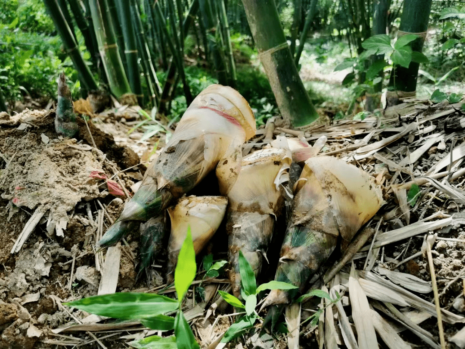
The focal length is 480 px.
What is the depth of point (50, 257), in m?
0.858
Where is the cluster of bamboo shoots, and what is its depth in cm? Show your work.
Position in the image: (248, 194)
Opposite edges: (143, 180), (371, 215)
Size in the image = sqrt((371 - 143)**2 + (215 - 180)**2) = 231 px
Real size ~ 40.4 cm
Depth = focal length * real size / size in the image = 480 * 40.4 / 231 = 83.9 cm
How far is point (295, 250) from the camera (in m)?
0.793
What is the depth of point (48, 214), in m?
0.886
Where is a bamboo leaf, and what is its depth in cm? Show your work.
Position in the image: (126, 305)
Opposite edges: (65, 303), (178, 305)
Size in the image = sqrt((178 - 65)**2 + (305 - 303)**2) = 113 px
Real size ~ 16.4 cm
Depth = focal length * real size / size in the image = 480 * 16.4 / 113 = 69.7 cm
